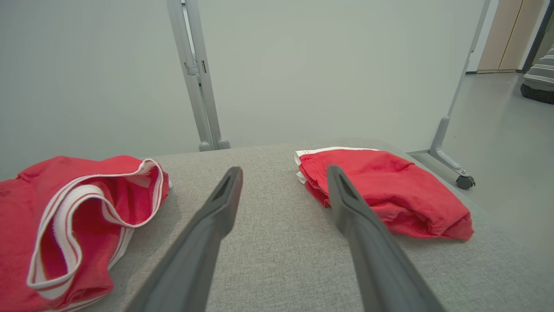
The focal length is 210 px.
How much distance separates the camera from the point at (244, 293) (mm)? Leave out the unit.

184

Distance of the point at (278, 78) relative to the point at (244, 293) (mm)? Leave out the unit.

594

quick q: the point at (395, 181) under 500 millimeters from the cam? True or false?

True

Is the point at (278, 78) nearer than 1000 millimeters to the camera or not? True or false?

True

